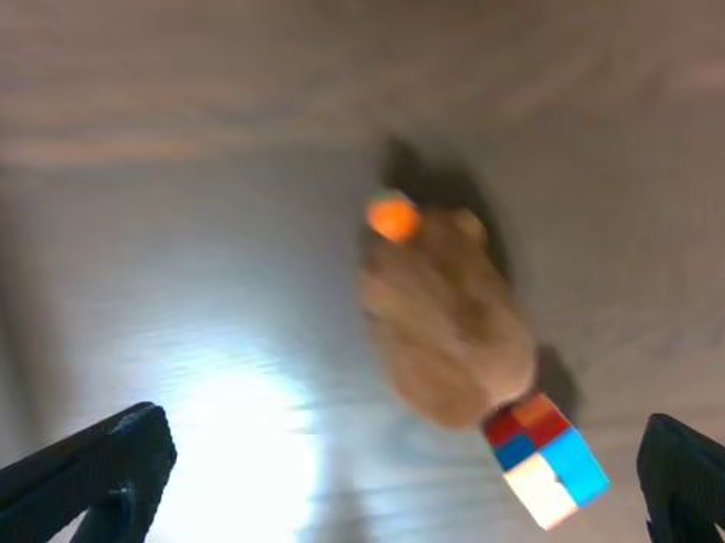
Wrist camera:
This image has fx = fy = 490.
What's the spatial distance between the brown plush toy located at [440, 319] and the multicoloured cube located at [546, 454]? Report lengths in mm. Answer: Best guess: 119mm.
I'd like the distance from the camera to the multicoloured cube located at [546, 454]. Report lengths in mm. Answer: Maybe 275mm.
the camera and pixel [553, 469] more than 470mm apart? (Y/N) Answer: N.
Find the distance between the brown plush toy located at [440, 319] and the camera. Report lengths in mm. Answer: That's 228mm.
